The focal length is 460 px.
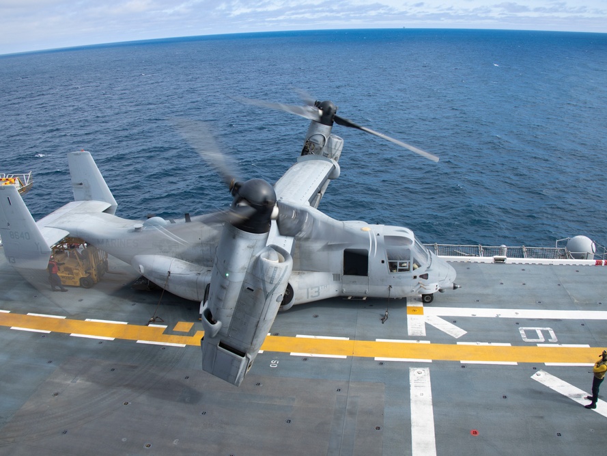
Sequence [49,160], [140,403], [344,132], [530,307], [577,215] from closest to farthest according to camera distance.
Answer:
[140,403], [530,307], [577,215], [49,160], [344,132]

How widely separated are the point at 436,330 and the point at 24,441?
15559 millimetres

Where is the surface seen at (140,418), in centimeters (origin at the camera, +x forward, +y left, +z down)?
(1559, 549, 644)

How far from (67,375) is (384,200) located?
117 ft

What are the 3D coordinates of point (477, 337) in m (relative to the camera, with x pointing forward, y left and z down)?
(19.06, -7.26, 4.55)

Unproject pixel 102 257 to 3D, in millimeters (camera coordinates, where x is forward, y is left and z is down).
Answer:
(24215, 10528, 1539)

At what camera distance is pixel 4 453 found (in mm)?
14356

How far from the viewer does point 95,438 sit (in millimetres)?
14858

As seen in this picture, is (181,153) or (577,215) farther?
(181,153)

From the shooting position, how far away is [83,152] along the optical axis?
1028 inches

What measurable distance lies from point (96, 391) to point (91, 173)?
13.3 meters

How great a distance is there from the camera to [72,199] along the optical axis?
160 ft

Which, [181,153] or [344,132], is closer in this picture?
[181,153]

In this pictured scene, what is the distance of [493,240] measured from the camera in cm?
4006

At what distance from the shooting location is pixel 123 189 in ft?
164

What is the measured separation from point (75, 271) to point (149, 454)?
1226cm

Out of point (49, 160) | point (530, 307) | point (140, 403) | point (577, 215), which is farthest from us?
point (49, 160)

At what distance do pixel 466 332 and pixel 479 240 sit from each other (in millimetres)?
22557

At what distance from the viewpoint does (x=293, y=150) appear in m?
62.2

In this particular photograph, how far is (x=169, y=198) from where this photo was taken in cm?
4747

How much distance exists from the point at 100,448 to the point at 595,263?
24567 mm

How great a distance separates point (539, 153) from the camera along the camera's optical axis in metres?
61.6

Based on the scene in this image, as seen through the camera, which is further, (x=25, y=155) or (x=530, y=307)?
(x=25, y=155)
